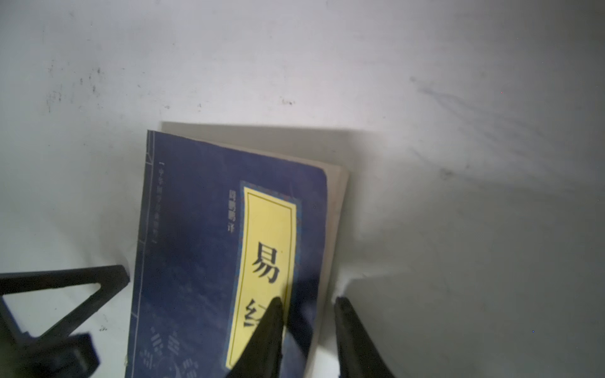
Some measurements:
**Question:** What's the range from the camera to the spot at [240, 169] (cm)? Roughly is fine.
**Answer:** 10

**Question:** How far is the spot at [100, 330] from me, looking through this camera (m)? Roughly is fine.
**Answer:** 0.18

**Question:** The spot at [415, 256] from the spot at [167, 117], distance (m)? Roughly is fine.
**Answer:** 0.16

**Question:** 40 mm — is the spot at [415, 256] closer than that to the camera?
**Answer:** Nope

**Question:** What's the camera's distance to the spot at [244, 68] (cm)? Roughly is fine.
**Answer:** 11

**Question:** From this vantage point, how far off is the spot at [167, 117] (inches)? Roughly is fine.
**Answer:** 5

